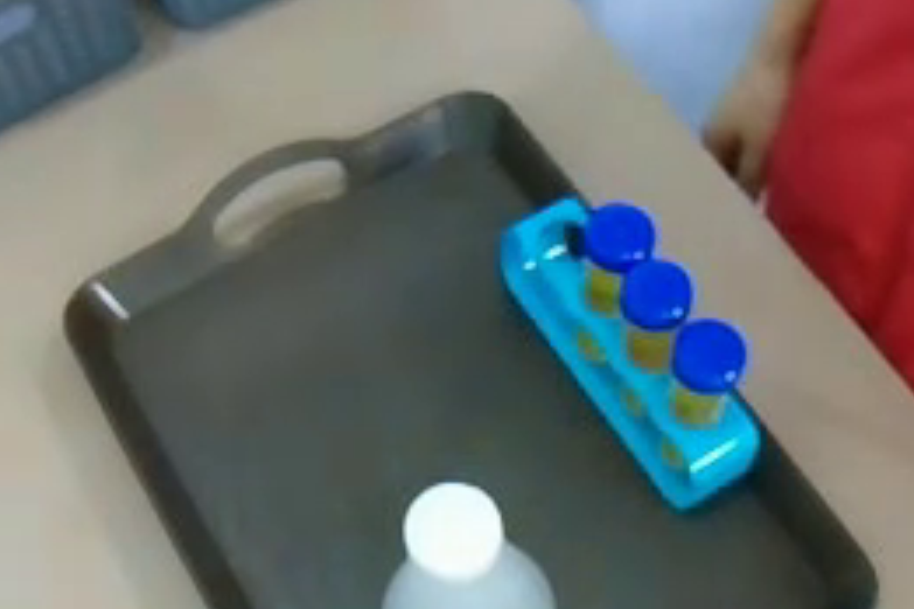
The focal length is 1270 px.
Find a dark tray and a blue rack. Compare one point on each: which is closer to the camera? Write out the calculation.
Dark tray: at (306, 358), depth ≈ 68.0 cm
Blue rack: at (688, 463), depth ≈ 61.1 cm
Depths: 61.1 < 68.0
Closer: blue rack
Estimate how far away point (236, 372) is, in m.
0.674
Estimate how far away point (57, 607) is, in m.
0.615
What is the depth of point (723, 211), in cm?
73.7
